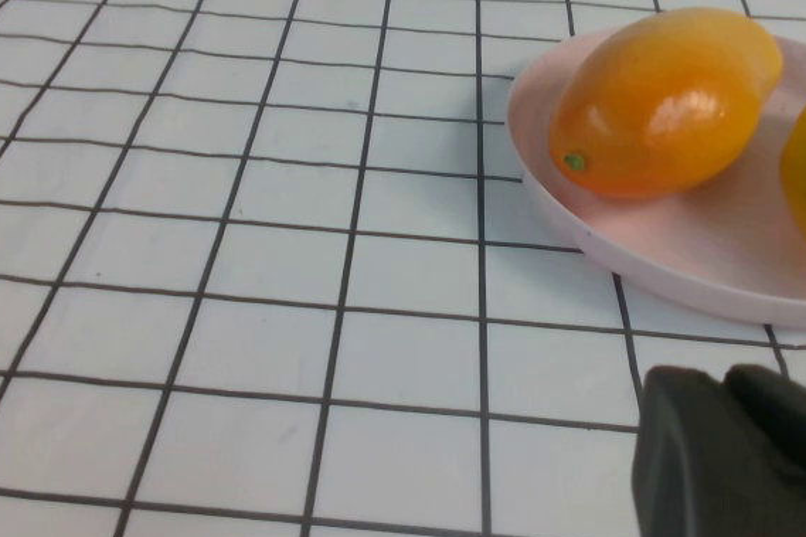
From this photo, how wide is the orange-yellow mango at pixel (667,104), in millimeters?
66 mm, roughly.
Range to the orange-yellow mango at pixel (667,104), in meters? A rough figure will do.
It's about 0.29 m away.
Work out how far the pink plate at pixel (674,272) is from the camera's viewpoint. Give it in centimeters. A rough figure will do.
It's 28 cm away.
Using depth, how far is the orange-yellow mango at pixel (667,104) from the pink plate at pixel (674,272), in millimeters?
They're about 60 mm apart.
